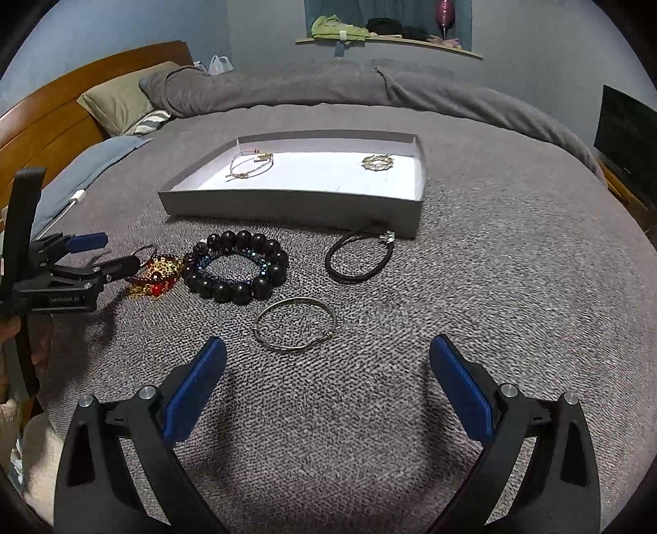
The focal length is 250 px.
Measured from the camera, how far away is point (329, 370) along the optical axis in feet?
0.41

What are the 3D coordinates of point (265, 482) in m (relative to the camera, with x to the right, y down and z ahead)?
(-0.031, 0.111, 0.094)

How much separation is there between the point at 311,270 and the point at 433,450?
14.2 cm

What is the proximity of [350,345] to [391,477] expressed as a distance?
7.8 cm

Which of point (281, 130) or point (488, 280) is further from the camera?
point (281, 130)

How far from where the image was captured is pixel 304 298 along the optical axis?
0.16 m

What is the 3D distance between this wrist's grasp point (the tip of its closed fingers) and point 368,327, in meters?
0.03

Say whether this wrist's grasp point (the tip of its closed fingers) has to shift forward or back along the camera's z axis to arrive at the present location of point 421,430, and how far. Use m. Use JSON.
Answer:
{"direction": "back", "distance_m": 0.026}

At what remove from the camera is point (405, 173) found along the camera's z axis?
28.1 cm

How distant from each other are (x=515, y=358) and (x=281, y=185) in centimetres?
28.5

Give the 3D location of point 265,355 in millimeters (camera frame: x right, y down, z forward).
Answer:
(-33, 47, 132)

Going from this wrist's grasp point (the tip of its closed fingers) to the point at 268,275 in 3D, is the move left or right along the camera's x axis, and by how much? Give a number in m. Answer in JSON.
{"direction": "left", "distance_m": 0.041}

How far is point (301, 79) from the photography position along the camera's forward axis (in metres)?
0.66

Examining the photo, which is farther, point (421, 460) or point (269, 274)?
point (269, 274)

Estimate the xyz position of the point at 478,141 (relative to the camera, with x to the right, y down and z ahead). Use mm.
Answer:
(312, -262, 399)

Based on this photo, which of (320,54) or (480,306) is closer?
(480,306)

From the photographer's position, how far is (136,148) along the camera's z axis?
2.062 ft

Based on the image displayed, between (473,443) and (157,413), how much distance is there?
5.61 inches

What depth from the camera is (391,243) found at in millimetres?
188

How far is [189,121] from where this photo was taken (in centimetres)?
74.2

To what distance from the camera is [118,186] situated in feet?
1.33

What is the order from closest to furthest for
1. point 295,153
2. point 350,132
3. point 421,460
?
point 421,460
point 350,132
point 295,153

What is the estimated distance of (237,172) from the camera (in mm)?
335

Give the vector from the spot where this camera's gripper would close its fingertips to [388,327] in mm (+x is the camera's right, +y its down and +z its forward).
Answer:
(35, -4, 9)

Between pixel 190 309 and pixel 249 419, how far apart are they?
3.46 inches

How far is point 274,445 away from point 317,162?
1.063 feet

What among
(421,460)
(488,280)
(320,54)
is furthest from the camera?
(320,54)
